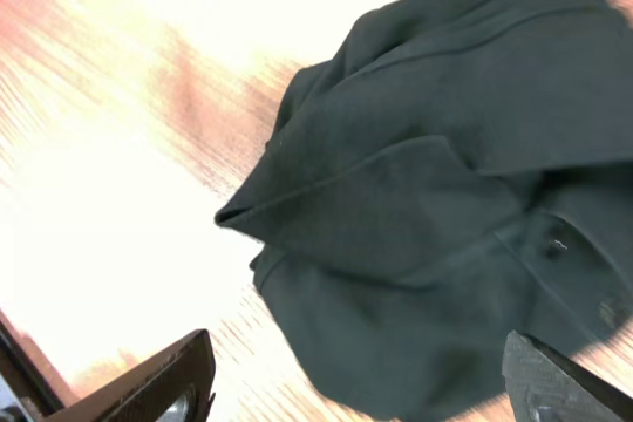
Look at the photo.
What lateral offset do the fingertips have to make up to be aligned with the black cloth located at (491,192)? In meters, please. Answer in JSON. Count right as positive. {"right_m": 0.066}
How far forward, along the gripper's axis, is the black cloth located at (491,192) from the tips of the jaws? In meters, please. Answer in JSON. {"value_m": 0.118}
